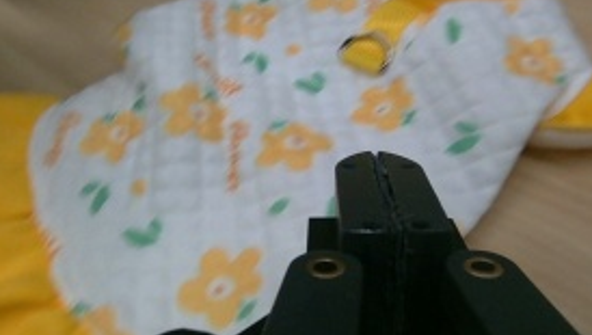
Operator: Quick check: how far is the spot at <441, 288> from the spot at <409, 301>? Answer in centimeters. Format: JSON
Robot: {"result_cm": 0.8}
Operator: Can you tell how far the spot at <260, 256> is from the camera? Answer in centimeters. Format: JSON
Robot: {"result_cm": 16.4}
Operator: I want to know how far the bodice near <234, 119> is from the camera. Answer in centimeters. Format: JSON
Robot: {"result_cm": 20.2}
Operator: Where along the depth axis is the spot at <441, 288>, counting from the camera? Answer in centimeters. Format: JSON
Robot: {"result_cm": 7.2}
Operator: Tell me which of the spot at <409, 301> and the spot at <230, 208> is more distant from the lens. Format: JSON
Robot: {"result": "spot at <230, 208>"}
